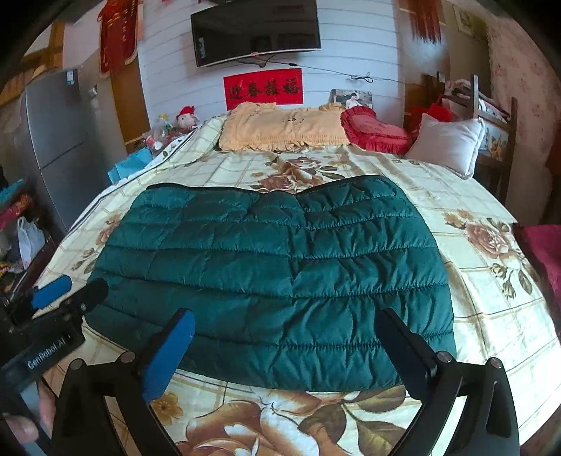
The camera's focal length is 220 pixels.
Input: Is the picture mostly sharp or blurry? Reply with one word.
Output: Sharp
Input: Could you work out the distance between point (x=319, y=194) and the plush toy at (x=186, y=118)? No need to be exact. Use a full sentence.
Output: The 3D distance between point (x=319, y=194) and the plush toy at (x=186, y=118) comes to 1309 mm.
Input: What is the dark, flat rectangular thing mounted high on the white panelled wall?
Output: A television
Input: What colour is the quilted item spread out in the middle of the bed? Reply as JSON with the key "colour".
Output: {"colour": "dark green"}
